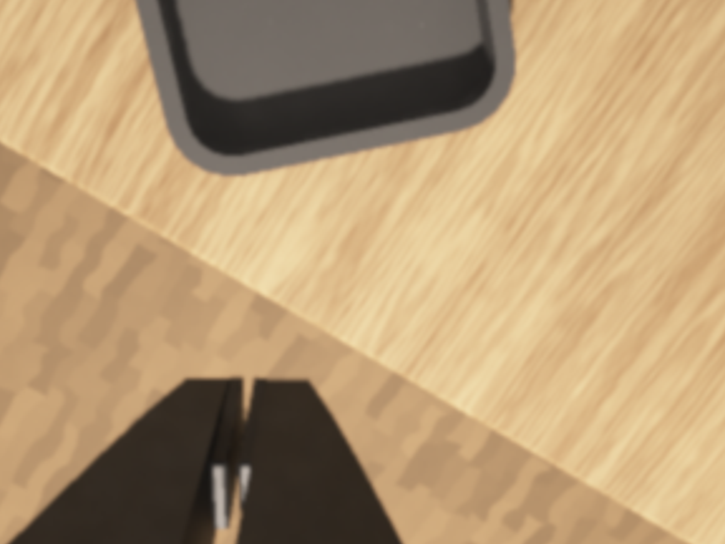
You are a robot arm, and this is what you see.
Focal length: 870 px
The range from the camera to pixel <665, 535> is 113.5 cm.
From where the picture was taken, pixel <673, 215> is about 30.6 cm away.
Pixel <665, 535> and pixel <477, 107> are 100.8 cm apart.
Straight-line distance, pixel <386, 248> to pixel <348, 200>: 2.2 cm.
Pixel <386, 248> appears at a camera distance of 30.0 cm.
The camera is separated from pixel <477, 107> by 26.9 cm.
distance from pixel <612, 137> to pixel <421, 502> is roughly 85.7 cm
